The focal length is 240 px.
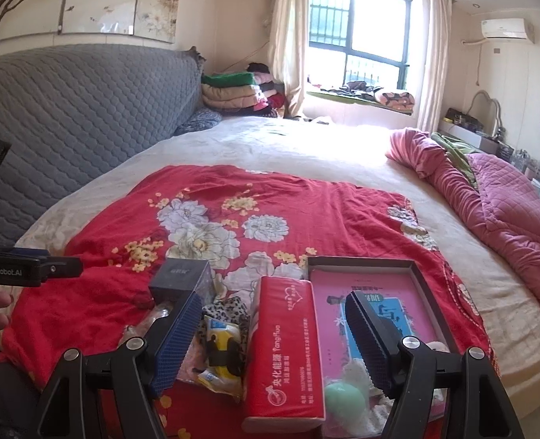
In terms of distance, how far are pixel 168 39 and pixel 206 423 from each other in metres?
2.170

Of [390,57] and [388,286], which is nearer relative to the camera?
[388,286]

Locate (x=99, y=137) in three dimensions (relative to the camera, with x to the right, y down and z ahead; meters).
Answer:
(-0.690, -0.339, 0.766)

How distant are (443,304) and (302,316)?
307 millimetres

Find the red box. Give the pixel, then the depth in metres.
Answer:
[284, 350], 0.215 metres

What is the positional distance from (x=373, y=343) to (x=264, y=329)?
0.585 feet

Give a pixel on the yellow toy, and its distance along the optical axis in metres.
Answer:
[221,350], 0.250 metres

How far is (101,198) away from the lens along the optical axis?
0.623 m

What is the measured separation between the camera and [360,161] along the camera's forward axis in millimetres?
1040

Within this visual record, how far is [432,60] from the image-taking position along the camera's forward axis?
6.456 feet

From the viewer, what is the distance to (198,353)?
262 millimetres

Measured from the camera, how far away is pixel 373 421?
0.183m

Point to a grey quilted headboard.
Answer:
(68, 110)

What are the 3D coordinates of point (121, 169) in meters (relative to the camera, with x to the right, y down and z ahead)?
(-0.591, -0.204, 0.823)

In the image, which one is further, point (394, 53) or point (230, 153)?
point (394, 53)

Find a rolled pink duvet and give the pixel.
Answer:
(516, 212)

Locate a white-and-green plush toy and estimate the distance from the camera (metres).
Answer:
(345, 393), 0.198 metres

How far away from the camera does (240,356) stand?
0.258 m

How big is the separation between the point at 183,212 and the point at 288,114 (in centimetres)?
228.6

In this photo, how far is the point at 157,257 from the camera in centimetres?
43.7

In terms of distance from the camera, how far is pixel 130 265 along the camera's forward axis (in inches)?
16.14

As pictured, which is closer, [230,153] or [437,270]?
[437,270]
